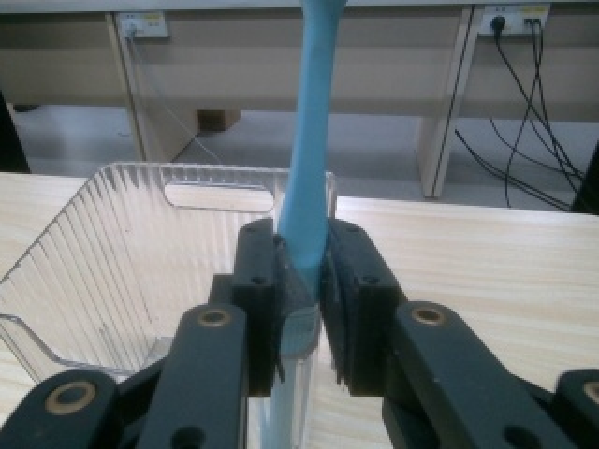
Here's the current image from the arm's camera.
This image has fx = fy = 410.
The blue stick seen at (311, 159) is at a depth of 0.09 metres.
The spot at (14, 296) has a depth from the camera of 0.13 metres.
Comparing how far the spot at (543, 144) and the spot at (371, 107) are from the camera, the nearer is the spot at (371, 107).
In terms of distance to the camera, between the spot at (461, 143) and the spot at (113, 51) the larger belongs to the spot at (461, 143).
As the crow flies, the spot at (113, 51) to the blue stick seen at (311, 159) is 1.62 metres.
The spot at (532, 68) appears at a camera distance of 1.32 metres.
